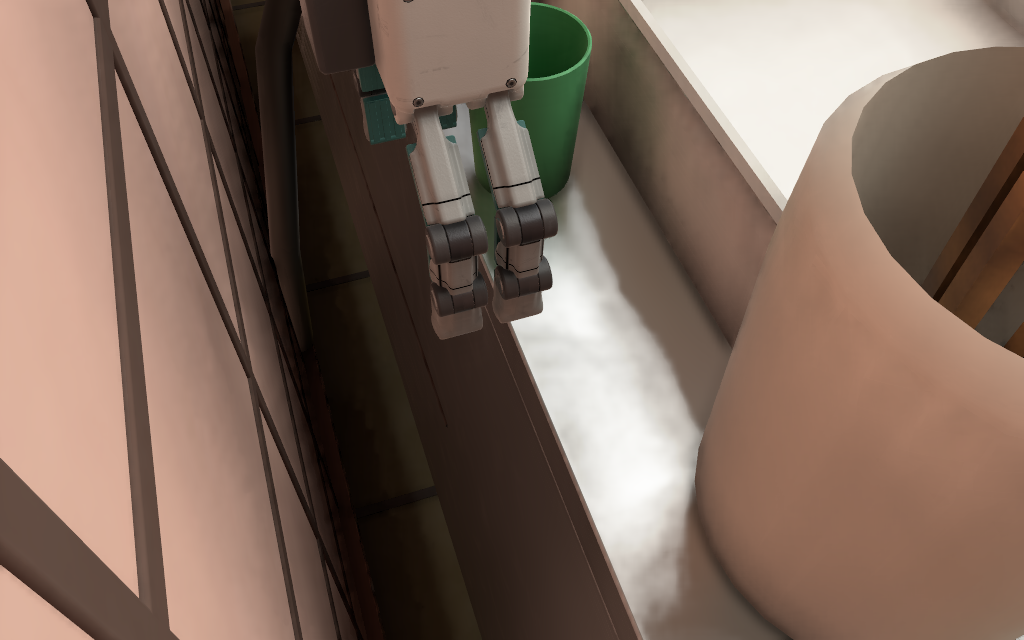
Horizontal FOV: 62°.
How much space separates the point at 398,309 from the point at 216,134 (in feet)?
1.227

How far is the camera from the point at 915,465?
231mm

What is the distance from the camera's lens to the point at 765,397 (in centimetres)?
28.3

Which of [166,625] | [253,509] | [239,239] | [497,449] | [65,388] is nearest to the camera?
[65,388]

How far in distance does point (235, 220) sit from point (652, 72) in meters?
0.420

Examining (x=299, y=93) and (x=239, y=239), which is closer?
(x=239, y=239)

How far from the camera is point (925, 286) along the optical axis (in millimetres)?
299

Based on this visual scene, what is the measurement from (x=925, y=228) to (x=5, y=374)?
319 millimetres

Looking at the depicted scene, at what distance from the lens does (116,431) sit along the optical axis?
20.2 centimetres

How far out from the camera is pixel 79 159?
23.5cm

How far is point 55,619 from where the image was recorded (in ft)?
0.454

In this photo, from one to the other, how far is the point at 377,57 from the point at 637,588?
0.236 metres

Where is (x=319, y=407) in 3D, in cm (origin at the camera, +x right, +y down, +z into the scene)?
(-28.8, 13.1, 128.7)

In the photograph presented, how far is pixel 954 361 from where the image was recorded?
20.7cm

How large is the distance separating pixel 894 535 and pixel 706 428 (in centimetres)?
12.7

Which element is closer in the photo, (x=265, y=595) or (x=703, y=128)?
(x=265, y=595)

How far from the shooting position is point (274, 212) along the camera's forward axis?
1111mm

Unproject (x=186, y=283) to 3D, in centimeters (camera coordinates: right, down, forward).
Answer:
(-13.9, -1.6, 36.6)

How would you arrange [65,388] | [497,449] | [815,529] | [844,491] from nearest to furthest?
[65,388], [844,491], [815,529], [497,449]

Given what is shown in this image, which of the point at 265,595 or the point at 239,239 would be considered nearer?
the point at 265,595

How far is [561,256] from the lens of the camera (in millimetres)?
468

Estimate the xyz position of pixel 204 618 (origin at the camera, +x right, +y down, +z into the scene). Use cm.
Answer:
(-8.6, 8.4, 24.0)

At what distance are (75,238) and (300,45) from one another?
172.3cm
